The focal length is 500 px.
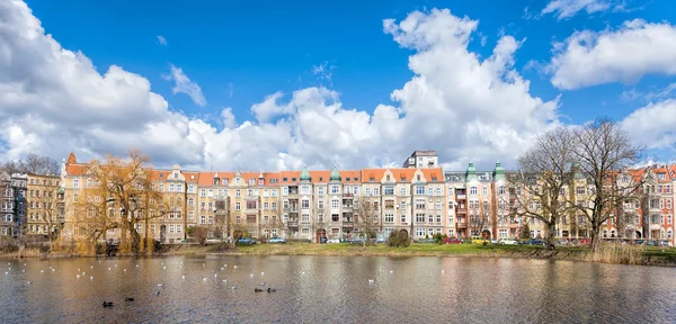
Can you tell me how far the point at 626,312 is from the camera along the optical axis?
29.0 metres

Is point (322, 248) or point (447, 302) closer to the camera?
point (447, 302)

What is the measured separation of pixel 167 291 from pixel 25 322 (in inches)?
417

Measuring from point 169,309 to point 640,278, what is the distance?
3825 centimetres

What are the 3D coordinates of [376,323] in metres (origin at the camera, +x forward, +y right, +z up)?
(26.36, 2.06, -8.58)

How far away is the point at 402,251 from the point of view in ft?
234

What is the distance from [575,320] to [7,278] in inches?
1819

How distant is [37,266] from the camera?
5572 centimetres

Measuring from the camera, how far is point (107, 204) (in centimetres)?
7506

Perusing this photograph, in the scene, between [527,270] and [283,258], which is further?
[283,258]

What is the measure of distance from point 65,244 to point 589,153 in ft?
230

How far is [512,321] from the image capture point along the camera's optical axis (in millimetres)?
26969

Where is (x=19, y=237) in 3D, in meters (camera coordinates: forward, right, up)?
(73.44, -47.05, -11.24)

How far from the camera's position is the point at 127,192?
69250 mm

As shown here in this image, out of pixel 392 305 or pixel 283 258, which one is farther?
pixel 283 258

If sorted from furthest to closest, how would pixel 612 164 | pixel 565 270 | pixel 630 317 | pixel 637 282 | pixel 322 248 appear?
pixel 322 248
pixel 612 164
pixel 565 270
pixel 637 282
pixel 630 317

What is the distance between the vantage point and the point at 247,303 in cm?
3183

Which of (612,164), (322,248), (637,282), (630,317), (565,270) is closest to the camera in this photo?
(630,317)

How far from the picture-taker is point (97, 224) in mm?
68250

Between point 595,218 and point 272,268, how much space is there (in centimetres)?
3954

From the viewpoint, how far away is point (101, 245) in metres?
71.0

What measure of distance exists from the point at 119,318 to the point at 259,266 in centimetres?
2846

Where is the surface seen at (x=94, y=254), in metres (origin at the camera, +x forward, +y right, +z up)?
(68.12, -33.45, -12.75)
